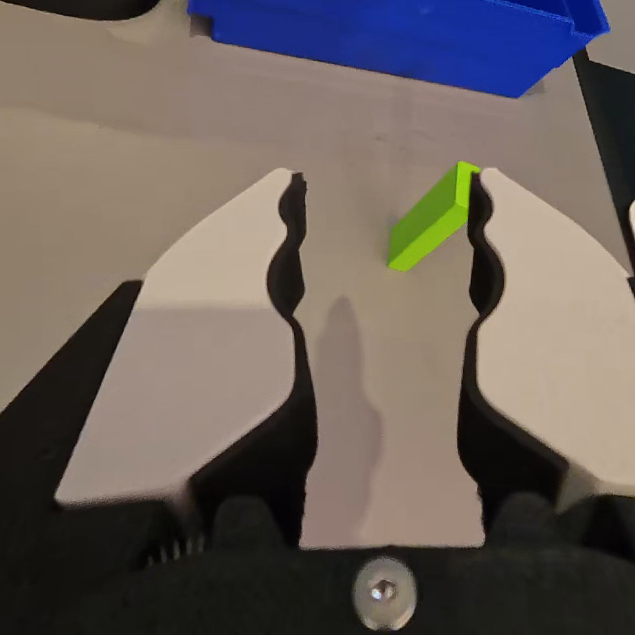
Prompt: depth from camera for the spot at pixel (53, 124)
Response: 32.9 cm

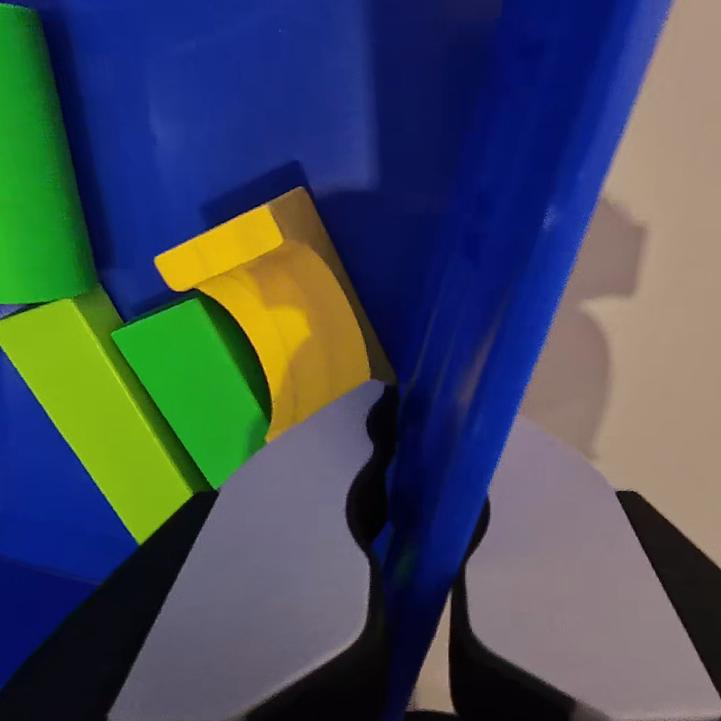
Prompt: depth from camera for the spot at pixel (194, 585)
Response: 8.0 cm

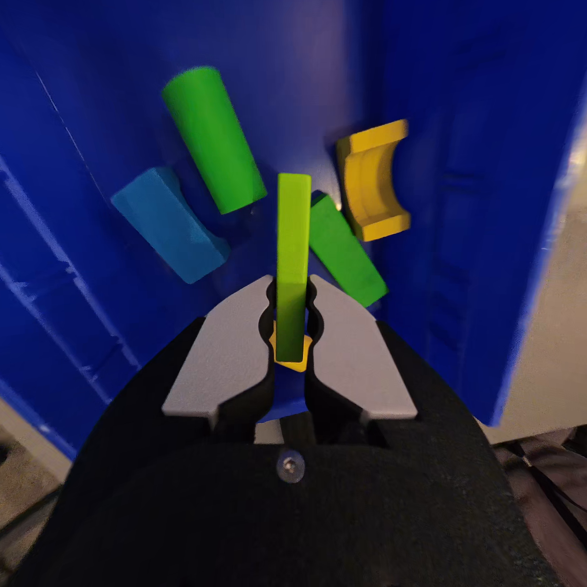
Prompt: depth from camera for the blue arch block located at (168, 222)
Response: 13.6 cm

